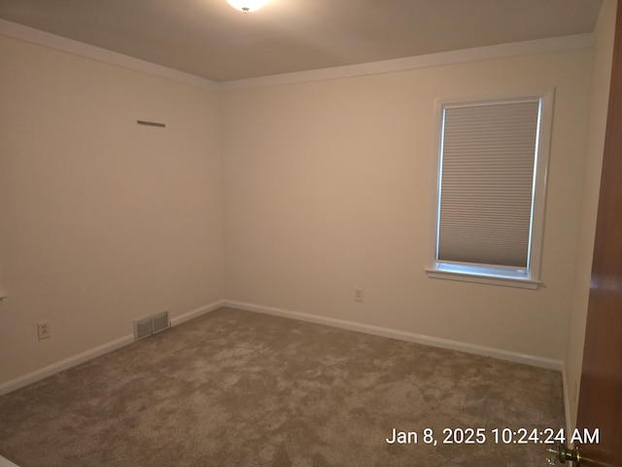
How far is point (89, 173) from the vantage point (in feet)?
10.4

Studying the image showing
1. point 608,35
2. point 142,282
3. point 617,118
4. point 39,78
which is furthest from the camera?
point 142,282

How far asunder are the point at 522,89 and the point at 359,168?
1439 mm

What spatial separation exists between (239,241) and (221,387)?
1.94 meters

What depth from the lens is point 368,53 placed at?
10.7 ft

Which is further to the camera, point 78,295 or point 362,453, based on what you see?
point 78,295

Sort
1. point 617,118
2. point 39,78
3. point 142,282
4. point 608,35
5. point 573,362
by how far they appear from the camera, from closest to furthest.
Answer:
point 617,118 < point 608,35 < point 573,362 < point 39,78 < point 142,282

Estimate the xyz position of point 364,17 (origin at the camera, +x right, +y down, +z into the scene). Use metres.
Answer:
(0.34, -1.37, 2.49)

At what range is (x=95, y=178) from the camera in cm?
323

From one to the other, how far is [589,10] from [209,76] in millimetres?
3217

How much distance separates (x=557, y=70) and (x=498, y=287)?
1.69m

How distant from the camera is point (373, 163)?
3629 mm

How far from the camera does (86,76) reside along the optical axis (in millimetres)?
3098

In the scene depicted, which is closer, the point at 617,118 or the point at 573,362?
the point at 617,118

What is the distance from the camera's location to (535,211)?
10.0 ft

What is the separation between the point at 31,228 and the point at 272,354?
2074 mm

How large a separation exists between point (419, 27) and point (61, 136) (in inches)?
107

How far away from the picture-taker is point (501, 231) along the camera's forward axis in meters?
3.22

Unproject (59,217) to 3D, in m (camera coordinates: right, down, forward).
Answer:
(-1.92, -0.12, 3.00)

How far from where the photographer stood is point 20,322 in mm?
2824

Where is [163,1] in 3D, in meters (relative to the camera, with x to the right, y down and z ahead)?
(-0.85, -1.34, 2.28)

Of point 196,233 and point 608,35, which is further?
point 196,233

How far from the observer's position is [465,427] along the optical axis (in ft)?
7.86
